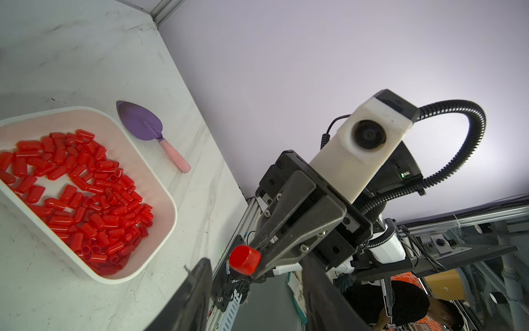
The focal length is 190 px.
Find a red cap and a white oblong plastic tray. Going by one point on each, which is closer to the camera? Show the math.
Red cap: pixel (245, 258), depth ~ 10.0 cm
White oblong plastic tray: pixel (151, 187), depth ~ 37.0 cm
Compare the depths: 10.0 < 37.0
Closer: red cap
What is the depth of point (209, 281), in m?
0.092
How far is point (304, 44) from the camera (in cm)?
57.3
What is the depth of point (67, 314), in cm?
25.1
